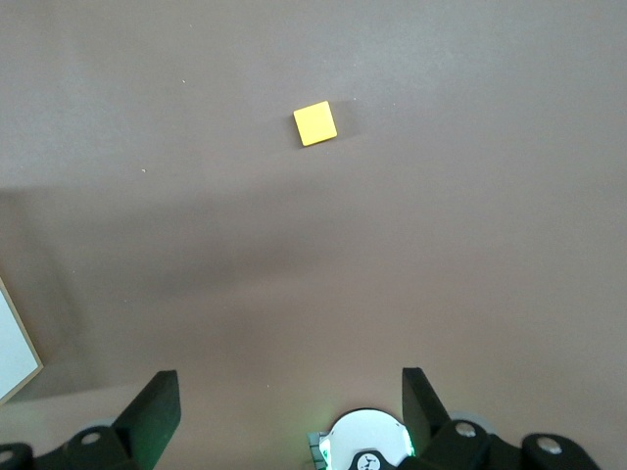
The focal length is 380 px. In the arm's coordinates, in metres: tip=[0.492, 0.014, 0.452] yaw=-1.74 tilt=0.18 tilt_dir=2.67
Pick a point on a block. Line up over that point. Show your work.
Block: at (314, 119)
Where the gripper would land: (321, 192)
Error right in the image ≈ -0.007 m
Error up in the image ≈ 0.109 m
Image right, in the arm's axes = (cos(yaw), sin(yaw)) = (cos(-1.74), sin(-1.74)) = (-0.168, -0.986)
Image up, in the arm's axes = (-sin(yaw), cos(yaw)) = (0.986, -0.168)
Move = error right · image right + error up · image up = -0.007 · (-0.168, -0.986) + 0.109 · (0.986, -0.168) = (0.109, -0.011) m
Target = tip + move = (0.492, 0.014) + (0.109, -0.011) = (0.601, 0.003) m
Distance to move = √(0.109² + (-0.011)²) = 0.110 m
Lined up already (within 0.02 m)? 0.110 ≥ 0.02, so no
